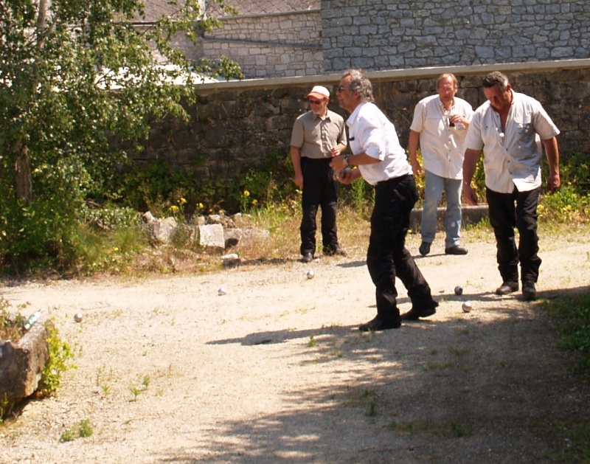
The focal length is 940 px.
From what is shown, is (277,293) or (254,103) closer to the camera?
(277,293)

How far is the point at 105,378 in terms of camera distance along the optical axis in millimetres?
6562

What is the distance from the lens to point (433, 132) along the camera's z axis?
10.1m

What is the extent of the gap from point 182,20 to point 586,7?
51.6ft

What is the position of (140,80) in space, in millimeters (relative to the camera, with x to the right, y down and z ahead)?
(-1864, -1824, 11391)

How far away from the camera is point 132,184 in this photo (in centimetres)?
1415

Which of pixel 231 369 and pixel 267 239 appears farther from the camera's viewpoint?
pixel 267 239

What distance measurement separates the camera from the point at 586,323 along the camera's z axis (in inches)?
261

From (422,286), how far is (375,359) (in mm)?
1014

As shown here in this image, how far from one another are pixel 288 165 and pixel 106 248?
3685 mm

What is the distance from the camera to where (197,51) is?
2870cm

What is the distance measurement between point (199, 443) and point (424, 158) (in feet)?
18.8

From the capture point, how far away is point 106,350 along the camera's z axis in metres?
7.31

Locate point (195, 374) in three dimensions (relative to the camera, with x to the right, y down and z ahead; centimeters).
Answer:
(-69, 98, 650)

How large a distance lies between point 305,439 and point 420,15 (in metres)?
20.7

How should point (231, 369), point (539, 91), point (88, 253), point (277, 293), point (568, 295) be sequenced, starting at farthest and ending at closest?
point (539, 91), point (88, 253), point (277, 293), point (568, 295), point (231, 369)

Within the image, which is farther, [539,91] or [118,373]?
[539,91]

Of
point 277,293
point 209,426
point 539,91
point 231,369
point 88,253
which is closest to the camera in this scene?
point 209,426

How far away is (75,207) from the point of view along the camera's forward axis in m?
11.3

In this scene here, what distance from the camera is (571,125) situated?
538 inches

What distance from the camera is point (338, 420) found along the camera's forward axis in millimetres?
5371

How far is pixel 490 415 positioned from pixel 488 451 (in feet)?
1.58

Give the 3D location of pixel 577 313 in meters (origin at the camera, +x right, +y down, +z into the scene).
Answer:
(2.08, 0.60, 6.96)
